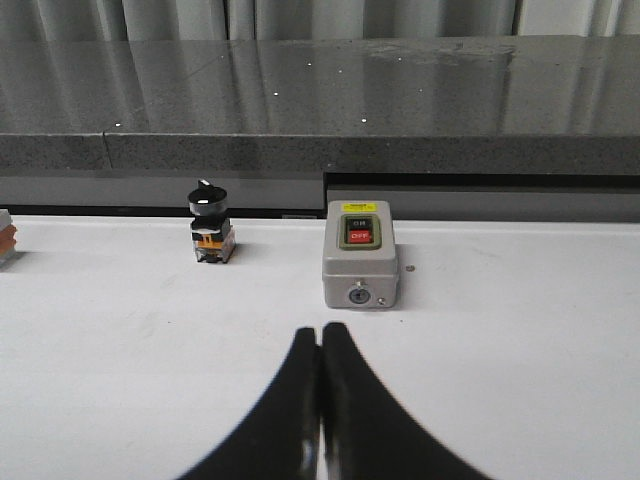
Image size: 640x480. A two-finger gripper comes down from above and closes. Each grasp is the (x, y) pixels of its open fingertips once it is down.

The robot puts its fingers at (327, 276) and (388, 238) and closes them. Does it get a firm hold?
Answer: No

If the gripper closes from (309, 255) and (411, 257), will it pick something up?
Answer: Yes

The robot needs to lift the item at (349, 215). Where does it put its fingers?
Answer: [[313, 256], [406, 256]]

